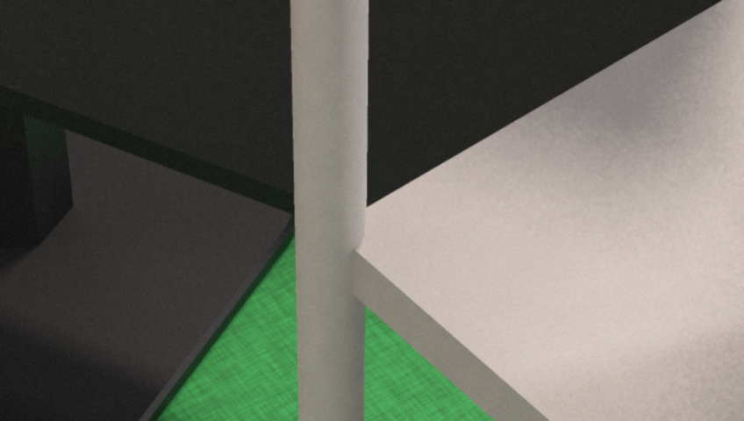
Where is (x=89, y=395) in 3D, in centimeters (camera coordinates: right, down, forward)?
(-10.5, 6.8, 90.8)

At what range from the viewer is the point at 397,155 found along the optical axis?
813 millimetres

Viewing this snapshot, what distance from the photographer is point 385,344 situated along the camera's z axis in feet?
3.085

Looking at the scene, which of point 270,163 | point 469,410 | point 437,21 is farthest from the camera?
point 469,410

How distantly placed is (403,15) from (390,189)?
7.9cm

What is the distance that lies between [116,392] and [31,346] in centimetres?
4.1

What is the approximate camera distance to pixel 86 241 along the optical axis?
3.161 feet

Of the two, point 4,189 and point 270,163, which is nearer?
point 270,163

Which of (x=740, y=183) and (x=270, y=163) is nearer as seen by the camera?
(x=740, y=183)

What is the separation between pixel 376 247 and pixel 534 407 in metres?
0.061

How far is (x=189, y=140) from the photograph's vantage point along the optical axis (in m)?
0.860

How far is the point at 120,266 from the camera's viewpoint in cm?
95.4

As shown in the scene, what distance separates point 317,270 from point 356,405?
54 millimetres

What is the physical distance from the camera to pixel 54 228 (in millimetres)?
969

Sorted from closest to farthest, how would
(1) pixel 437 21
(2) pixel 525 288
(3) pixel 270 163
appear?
(2) pixel 525 288, (1) pixel 437 21, (3) pixel 270 163

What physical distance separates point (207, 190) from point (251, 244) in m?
0.035

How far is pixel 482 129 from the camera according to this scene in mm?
786

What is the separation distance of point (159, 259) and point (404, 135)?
0.184m

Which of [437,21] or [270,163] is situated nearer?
[437,21]

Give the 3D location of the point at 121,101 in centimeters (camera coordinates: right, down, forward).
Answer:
(-8.8, -3.8, 86.3)

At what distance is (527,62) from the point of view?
75.7 centimetres

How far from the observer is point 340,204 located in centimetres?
57.8

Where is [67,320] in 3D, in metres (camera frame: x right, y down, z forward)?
(-0.116, 0.042, 0.934)
